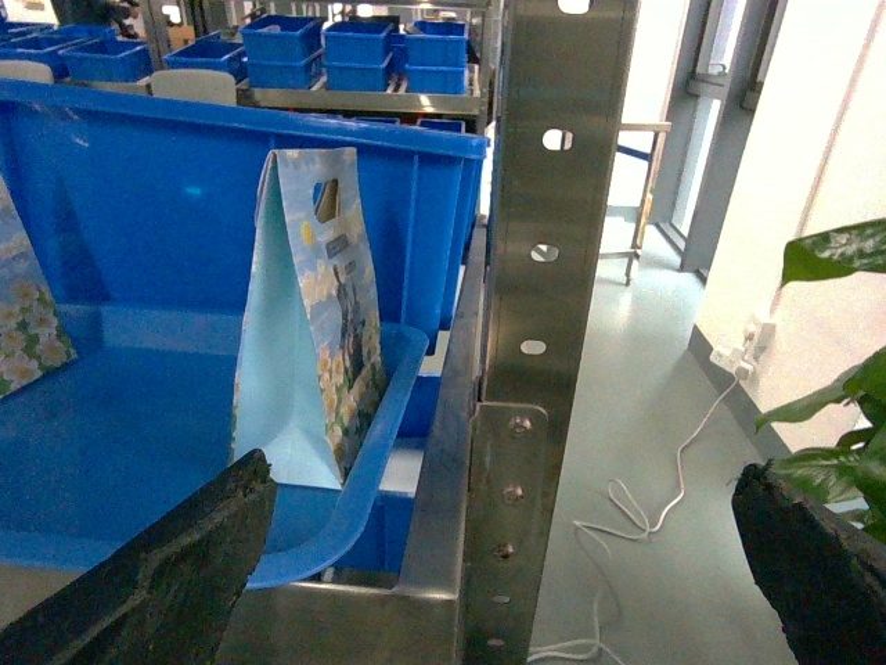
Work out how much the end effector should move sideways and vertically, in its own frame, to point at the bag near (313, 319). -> To center the bag near (313, 319) on the tool axis, the gripper moves 73mm left and 40mm down.
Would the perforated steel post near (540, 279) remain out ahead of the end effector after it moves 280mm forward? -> no
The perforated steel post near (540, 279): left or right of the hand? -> Aligning the TCP with the perforated steel post near (540, 279) requires a shift to the right.
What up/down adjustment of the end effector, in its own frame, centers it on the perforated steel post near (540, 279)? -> For the arm to point straight at the perforated steel post near (540, 279), its up/down shift in the end effector's frame is 32mm down.
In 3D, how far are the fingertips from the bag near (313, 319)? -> Right now, the bag near (313, 319) is 159mm from the gripper tips.
